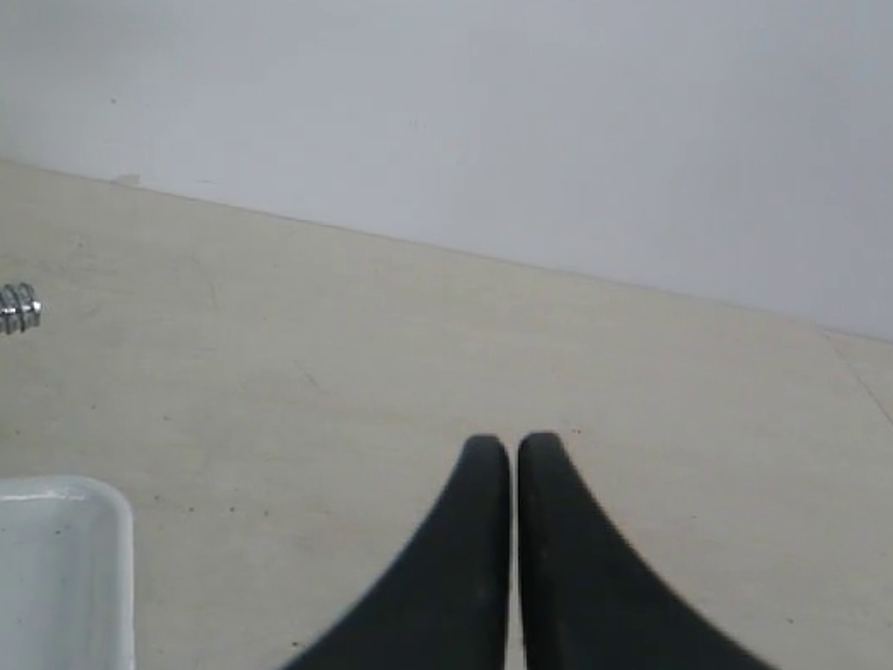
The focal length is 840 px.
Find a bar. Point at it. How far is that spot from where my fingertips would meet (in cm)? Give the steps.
Where the fingertips would meet: pixel (531, 502), depth ~ 12.0 cm
Bar: pixel (7, 309), depth ~ 40.3 cm
Ahead = object depth - fingertip depth = 40.3 - 12.0 = 28.3 cm
Right of the fingertips ~ -24.5 cm
Down from the fingertips ~ -1.3 cm
Distance = sqrt(ahead**2 + right**2 + down**2) = sqrt(28.3**2 + (-24.5)**2 + (-1.3)**2) = 37.5 cm
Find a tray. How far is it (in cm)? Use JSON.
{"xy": [46, 573], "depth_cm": 33.6}
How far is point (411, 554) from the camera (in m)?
0.085
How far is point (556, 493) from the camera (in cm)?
9.7
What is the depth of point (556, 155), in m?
0.664
